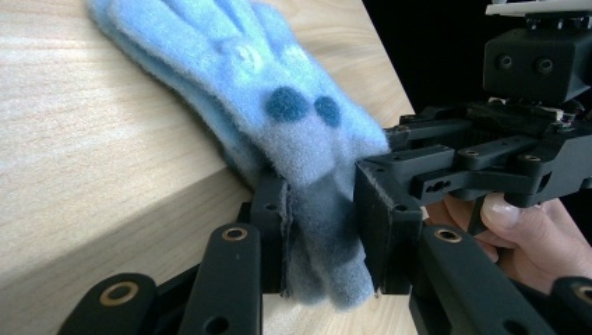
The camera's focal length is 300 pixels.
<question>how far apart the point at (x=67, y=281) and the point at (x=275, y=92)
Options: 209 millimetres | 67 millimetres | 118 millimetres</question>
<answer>67 millimetres</answer>
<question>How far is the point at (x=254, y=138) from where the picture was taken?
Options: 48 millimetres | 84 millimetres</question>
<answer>84 millimetres</answer>
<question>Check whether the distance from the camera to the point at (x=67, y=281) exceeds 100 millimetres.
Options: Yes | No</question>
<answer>No</answer>
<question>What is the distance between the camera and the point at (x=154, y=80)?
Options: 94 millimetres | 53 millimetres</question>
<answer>94 millimetres</answer>
